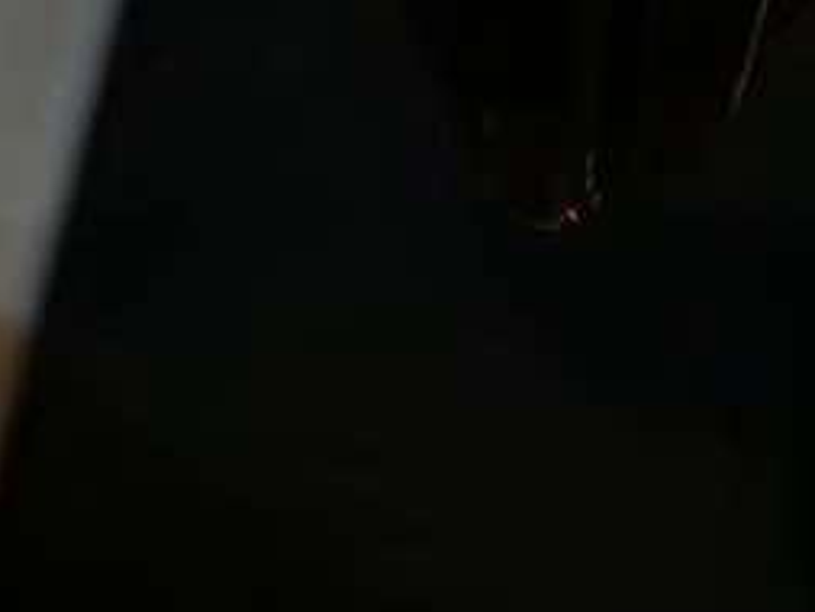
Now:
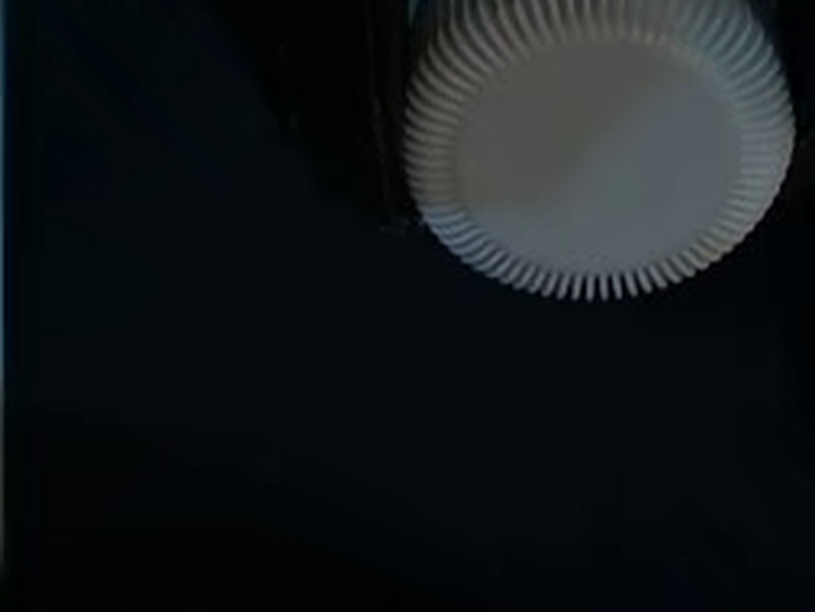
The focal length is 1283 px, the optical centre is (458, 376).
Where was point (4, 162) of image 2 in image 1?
[84, 128]
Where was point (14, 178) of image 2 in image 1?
[89, 145]
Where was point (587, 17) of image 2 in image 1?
out of view
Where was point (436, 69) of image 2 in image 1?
moved
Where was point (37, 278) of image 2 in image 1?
[85, 241]
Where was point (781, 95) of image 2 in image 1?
moved
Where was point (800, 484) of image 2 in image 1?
[785, 611]
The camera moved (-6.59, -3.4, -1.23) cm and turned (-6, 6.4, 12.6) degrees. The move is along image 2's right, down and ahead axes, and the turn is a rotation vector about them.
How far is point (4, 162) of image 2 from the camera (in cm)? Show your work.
Same point in image 1: (84, 128)
Lens distortion: small
Corrected for the turn = (84, 128) rotated by (6, -6.4, -12.6) degrees = (-152, 83)
Disparity in x = -152 - 4 = -156 px
Pixels from centre = -152 - 458 = -610 px
Depth = (focal length × move right - pixels from centre × move ahead) / disparity = (1283 × (-6.59) - (-610) × (-1.23)) / (-156) = (-8454.97 - 750.3) / (-156) = -9205.27 / (-156) = 59.0 cm
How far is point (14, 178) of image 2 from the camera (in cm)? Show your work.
Same point in image 1: (89, 145)
Lens distortion: small
Corrected for the turn = (89, 145) rotated by (6, -6.4, -12.6) degrees = (-142, 100)
Disparity in x = -142 - 14 = -156 px
Pixels from centre = -142 - 458 = -600 px
Depth = (focal length × move right - pixels from centre × move ahead) / disparity = (1283 × (-6.59) - (-600) × (-1.23)) / (-156) = (-8454.97 - 738) / (-156) = -9192.97 / (-156) = 58.9 cm
